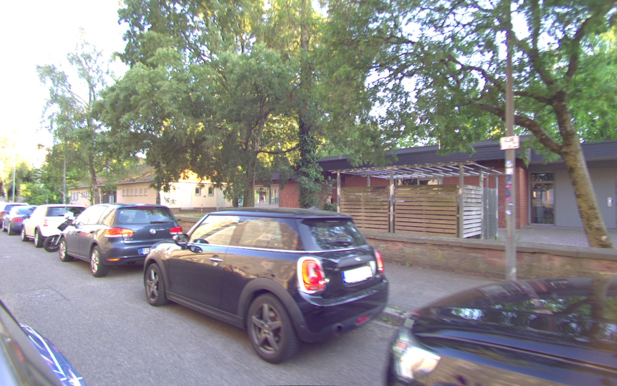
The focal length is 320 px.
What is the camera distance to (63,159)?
2602 cm

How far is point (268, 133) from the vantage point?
23219mm

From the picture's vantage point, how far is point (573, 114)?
6334mm

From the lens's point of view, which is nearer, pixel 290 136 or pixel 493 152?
pixel 493 152

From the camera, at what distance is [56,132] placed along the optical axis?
25.0 metres

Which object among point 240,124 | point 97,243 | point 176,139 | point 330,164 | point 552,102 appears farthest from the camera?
point 330,164

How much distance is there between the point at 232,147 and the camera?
42.5 feet

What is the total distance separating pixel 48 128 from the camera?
25.1m

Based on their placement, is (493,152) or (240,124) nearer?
(240,124)

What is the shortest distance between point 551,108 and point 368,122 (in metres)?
4.43

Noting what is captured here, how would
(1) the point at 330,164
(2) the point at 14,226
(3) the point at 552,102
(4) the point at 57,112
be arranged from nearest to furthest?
(3) the point at 552,102
(2) the point at 14,226
(1) the point at 330,164
(4) the point at 57,112

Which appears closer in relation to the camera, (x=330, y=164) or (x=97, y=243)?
(x=97, y=243)

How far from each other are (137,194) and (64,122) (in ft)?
43.1

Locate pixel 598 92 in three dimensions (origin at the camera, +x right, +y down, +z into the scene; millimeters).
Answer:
(6357, -2077, 6921)

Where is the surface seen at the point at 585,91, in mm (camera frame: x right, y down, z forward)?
(6136, -2111, 6969)

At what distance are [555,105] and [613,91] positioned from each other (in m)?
1.09

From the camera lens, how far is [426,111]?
20.2 feet

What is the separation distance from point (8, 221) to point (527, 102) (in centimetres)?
2005

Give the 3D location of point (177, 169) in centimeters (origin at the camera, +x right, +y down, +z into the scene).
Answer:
(-560, -99, 1421)

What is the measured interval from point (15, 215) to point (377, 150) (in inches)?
650

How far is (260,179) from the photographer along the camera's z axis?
22.5m

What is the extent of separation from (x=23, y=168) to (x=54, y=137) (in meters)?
44.5

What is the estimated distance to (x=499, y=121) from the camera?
8.72 m
